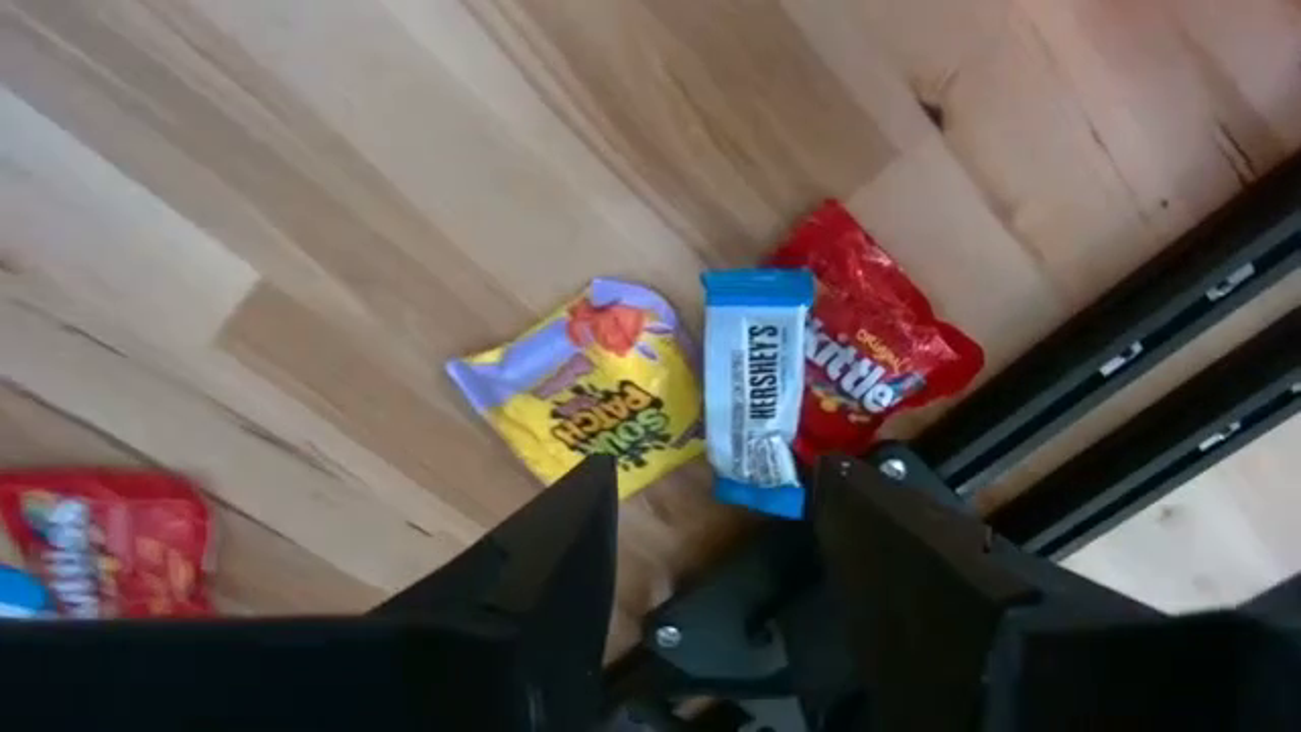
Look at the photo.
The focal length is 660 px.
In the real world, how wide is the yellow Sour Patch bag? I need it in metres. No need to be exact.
I'd put it at 0.07 meters.
